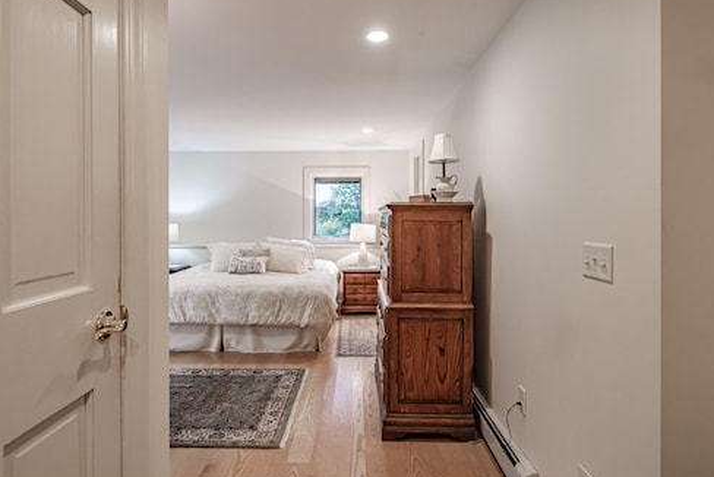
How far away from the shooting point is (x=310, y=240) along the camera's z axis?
6.75 m

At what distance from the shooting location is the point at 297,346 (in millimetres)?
4379

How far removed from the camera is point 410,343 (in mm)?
2715

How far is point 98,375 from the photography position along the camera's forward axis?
3.38 feet

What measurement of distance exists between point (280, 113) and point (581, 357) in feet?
11.8

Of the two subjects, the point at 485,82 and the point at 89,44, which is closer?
the point at 89,44

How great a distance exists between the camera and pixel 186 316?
4.25 meters

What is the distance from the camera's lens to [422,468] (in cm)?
239

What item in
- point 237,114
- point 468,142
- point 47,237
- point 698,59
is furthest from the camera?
point 237,114

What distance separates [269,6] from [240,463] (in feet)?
7.56

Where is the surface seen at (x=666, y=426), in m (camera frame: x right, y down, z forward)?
(0.80, 0.49, 1.23)

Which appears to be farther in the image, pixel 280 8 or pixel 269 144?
pixel 269 144

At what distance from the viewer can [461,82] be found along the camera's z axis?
3429 mm

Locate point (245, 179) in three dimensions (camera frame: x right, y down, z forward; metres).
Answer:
(-1.68, -0.89, 6.82)

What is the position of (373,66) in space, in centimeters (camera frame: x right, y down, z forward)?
(11, -117, 308)

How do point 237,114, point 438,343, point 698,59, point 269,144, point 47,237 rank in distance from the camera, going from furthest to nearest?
point 269,144, point 237,114, point 438,343, point 698,59, point 47,237

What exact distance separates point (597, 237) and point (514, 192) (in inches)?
33.5

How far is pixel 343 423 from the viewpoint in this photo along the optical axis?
290 centimetres

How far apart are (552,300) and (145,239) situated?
154cm

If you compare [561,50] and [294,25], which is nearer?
[561,50]

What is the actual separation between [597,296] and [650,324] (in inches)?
10.8

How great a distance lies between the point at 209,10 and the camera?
2.22 meters

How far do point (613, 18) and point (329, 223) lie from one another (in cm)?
554
